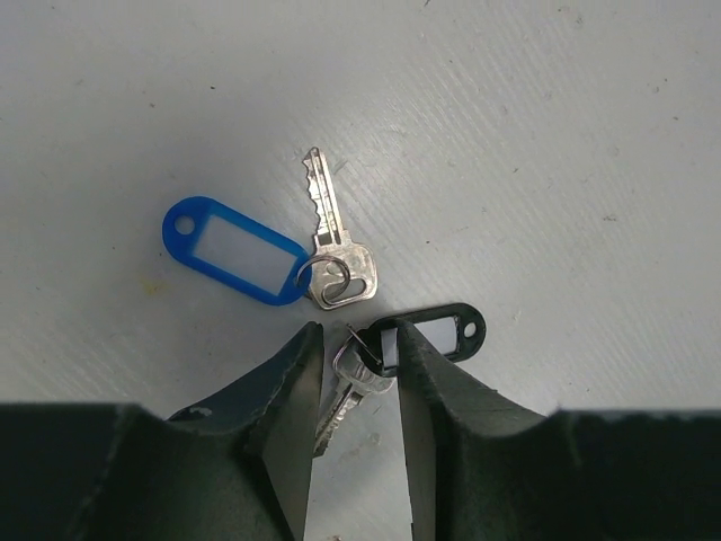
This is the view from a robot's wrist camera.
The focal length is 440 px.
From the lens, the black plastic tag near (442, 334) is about 16.2cm away.
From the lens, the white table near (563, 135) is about 16.3cm away.
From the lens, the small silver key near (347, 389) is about 15.8cm away.
